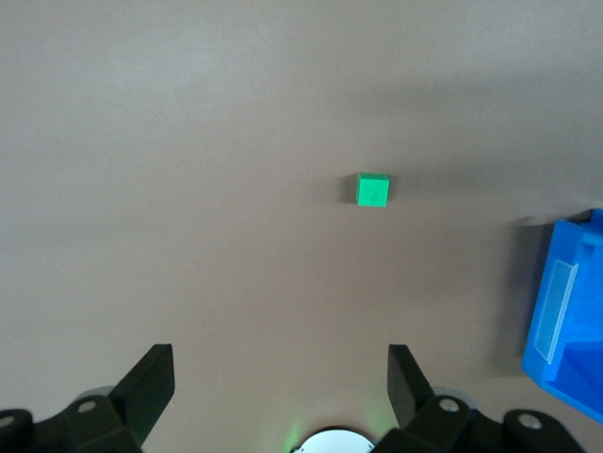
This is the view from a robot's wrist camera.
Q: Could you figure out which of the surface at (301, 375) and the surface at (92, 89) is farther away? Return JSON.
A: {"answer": "surface at (301, 375)"}
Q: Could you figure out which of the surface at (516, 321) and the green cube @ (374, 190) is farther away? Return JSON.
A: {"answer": "surface at (516, 321)"}
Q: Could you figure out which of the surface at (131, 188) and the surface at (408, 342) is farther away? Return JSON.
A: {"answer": "surface at (408, 342)"}
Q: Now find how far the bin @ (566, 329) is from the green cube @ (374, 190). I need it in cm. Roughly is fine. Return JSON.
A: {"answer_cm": 32}
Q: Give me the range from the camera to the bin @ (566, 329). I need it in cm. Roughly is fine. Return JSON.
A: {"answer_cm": 49}
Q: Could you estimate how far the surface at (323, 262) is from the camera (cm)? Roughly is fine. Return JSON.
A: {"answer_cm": 53}
